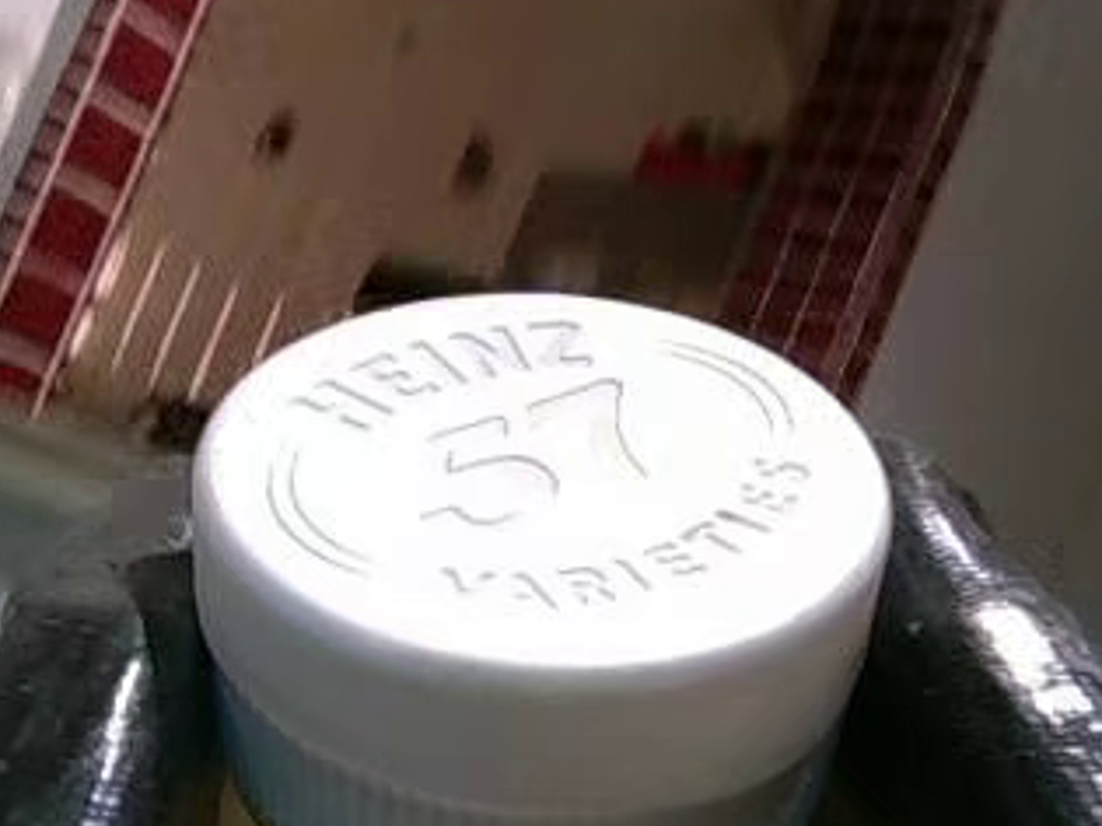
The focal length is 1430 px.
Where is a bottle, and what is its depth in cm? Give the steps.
Position in the image: (544, 551)
Opposite edges: (229, 806), (806, 806)
Span in the image = 806 - 229 = 577 px
True span: about 3.0 cm
Depth = focal length * true span / span in the image = 1430 * 3.0 / 577 = 7.4 cm
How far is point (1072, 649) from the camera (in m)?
0.07
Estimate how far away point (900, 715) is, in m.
0.07
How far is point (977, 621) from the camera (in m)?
0.07
